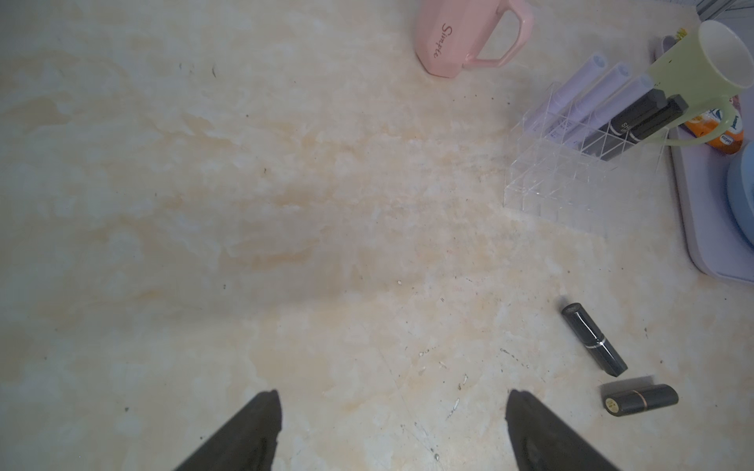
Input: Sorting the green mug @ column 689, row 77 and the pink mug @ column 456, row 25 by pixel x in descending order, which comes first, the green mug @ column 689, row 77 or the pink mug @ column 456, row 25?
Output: The green mug.
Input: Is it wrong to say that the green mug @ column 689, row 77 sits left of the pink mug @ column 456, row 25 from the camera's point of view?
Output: Yes.
